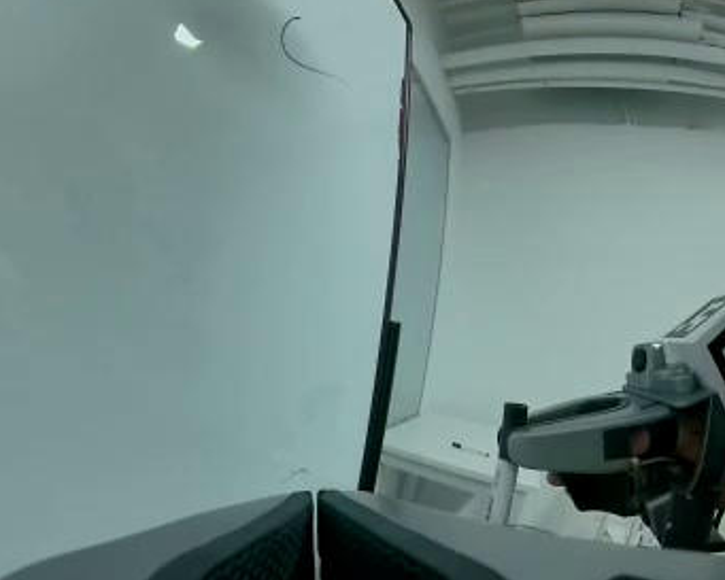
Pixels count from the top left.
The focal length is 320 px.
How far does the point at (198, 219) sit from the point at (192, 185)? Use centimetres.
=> 2.2 centimetres
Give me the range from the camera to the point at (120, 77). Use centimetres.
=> 13.6 centimetres
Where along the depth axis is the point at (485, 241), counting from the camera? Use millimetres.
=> 1844 millimetres
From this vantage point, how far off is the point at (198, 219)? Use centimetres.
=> 19.1 centimetres
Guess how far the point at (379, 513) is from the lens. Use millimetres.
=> 78 millimetres
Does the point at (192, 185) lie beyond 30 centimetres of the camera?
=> No
